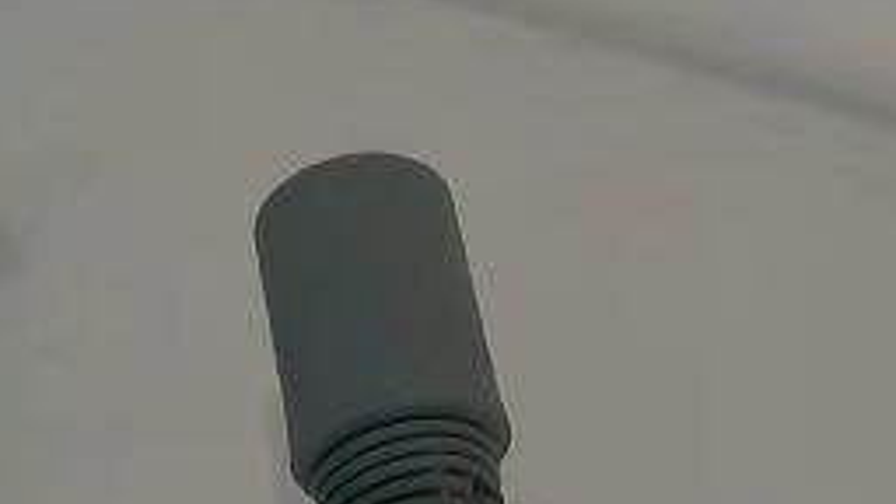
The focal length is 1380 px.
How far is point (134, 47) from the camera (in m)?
0.419
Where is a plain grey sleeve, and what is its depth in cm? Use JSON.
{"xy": [379, 313], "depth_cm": 18.6}
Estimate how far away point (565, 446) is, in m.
0.319
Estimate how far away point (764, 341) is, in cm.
34.2
